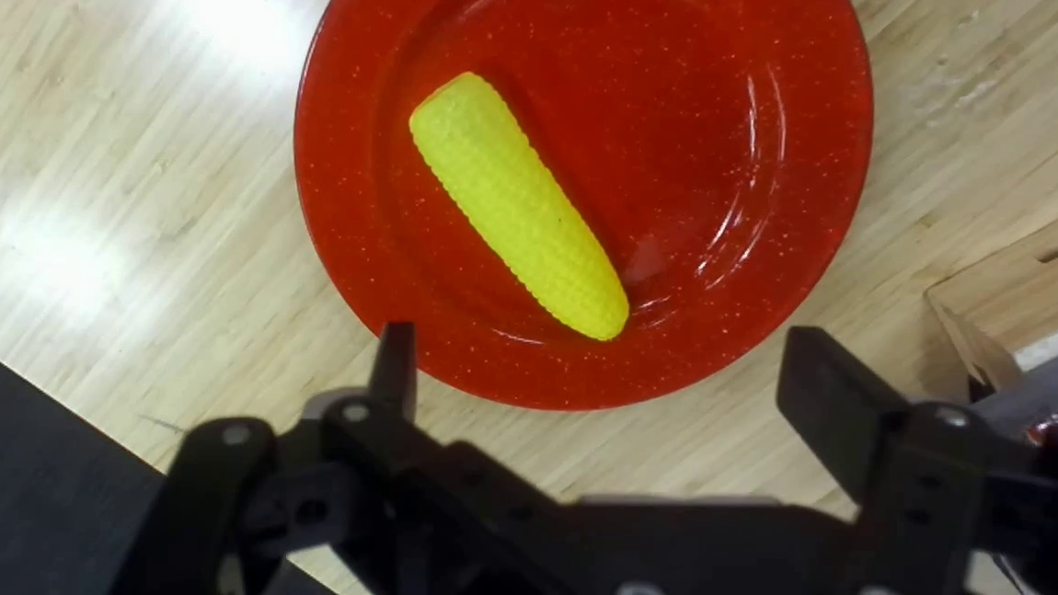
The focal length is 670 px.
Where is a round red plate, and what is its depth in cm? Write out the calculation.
Position in the image: (672, 118)
Edges: (296, 171), (866, 171)
Apparent size = 866 − 296 = 570 px
Real size ≈ 25.7 cm
Distance = focal length × real size / apparent size = 670 × 25.7 / 570 = 30.2 cm
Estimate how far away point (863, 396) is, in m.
0.128
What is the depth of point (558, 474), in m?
0.408
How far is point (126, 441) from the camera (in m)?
0.410
